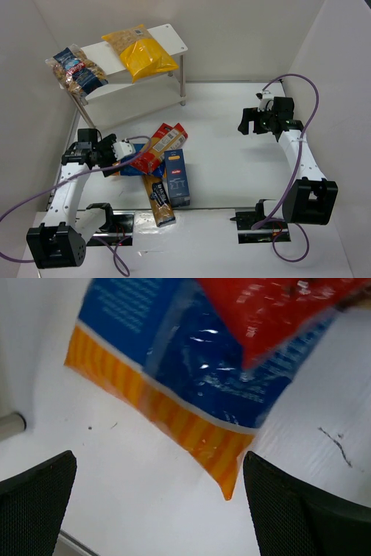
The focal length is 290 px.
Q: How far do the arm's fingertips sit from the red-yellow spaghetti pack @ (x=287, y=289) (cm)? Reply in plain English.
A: Approximately 9.9 cm.
